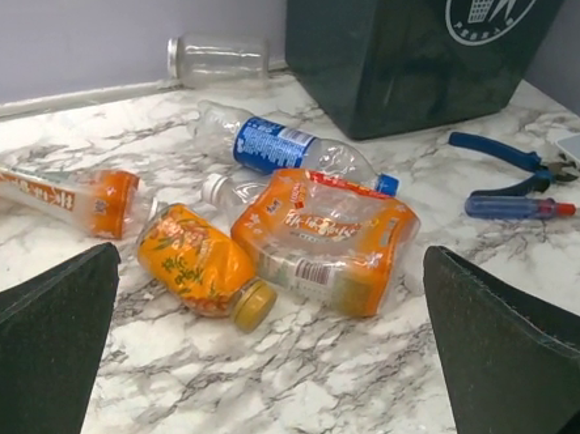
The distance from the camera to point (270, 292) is 41.0 cm.
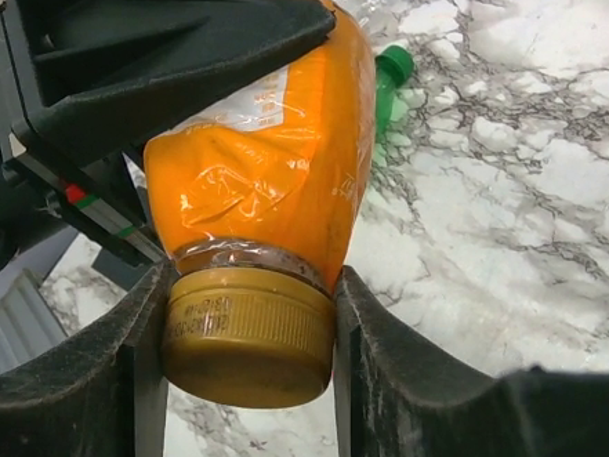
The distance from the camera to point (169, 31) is 14.6 cm.
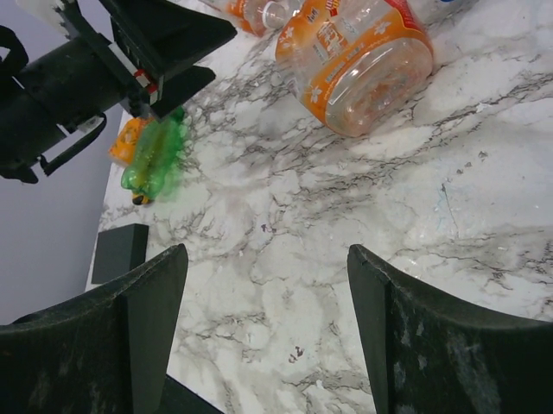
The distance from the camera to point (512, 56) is 24.3 cm.
